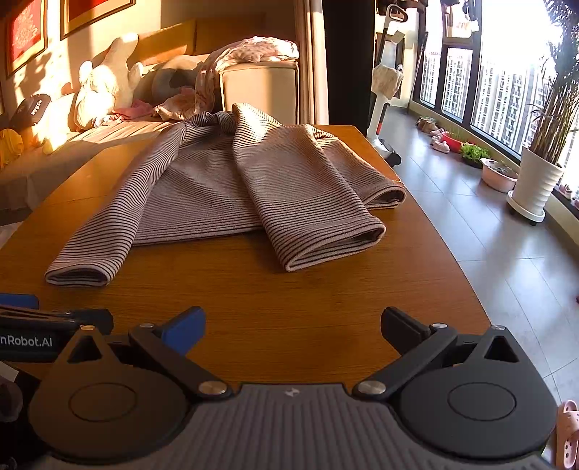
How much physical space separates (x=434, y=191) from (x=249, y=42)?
1318 millimetres

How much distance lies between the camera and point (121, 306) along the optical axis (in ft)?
0.573

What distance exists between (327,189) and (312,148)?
10.4 cm

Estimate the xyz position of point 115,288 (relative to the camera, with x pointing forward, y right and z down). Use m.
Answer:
(0.188, -0.146, 0.036)

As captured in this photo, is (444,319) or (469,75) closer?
(444,319)

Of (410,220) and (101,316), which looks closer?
(101,316)

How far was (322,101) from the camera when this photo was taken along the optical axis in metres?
1.074

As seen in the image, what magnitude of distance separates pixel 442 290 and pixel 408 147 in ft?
7.364

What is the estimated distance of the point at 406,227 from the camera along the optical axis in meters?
0.249

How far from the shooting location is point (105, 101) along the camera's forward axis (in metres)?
1.070

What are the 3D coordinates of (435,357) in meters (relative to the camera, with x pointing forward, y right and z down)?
(0.066, 0.042, 0.033)

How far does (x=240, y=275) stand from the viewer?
0.664 feet

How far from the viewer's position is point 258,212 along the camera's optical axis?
0.242 m

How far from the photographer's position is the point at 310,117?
1090mm

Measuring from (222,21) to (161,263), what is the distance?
1.591 m

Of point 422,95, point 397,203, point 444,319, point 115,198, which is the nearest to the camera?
point 444,319

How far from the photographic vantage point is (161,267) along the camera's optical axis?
0.681 feet

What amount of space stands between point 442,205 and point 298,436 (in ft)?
5.202

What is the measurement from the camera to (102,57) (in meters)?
1.048

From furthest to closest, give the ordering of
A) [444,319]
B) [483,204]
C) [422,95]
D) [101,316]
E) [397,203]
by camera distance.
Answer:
1. [422,95]
2. [483,204]
3. [397,203]
4. [444,319]
5. [101,316]

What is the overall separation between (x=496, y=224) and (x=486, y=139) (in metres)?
1.308

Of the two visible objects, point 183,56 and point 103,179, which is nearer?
point 103,179

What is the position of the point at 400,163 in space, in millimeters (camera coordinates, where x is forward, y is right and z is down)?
(1757, 777, -579)
